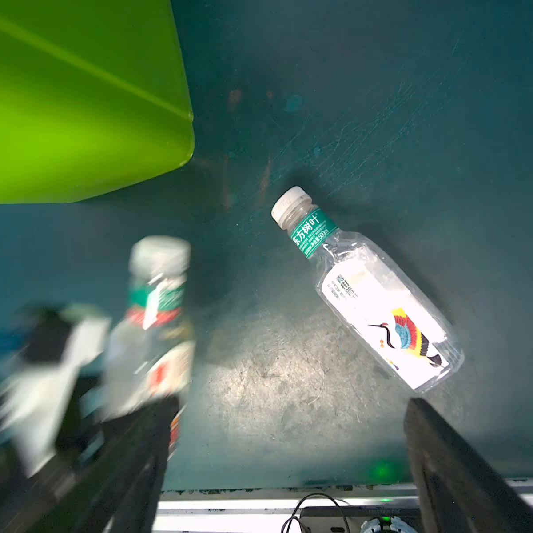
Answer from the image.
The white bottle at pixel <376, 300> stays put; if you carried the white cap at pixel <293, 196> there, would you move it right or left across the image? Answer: right
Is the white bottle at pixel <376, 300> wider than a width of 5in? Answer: no
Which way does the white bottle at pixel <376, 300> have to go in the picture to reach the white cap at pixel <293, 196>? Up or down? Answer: up
